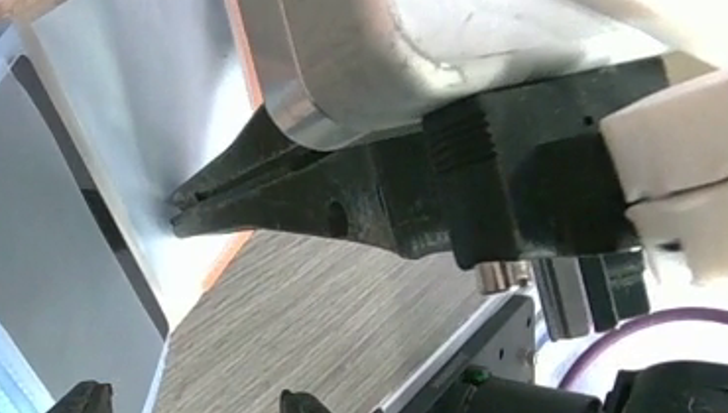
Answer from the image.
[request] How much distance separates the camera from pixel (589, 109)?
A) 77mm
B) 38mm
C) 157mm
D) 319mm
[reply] A)
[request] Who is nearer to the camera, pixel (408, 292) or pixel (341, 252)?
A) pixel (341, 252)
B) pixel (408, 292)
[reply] A)
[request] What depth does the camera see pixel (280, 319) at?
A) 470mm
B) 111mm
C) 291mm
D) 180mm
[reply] C)
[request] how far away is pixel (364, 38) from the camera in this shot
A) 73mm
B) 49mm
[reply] A)
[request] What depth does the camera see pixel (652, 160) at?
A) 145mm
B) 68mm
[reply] B)
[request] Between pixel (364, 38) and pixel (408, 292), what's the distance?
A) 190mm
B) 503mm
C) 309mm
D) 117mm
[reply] C)
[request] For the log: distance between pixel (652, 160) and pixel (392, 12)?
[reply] 22mm
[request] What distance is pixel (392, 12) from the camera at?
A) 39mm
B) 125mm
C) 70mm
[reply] C)
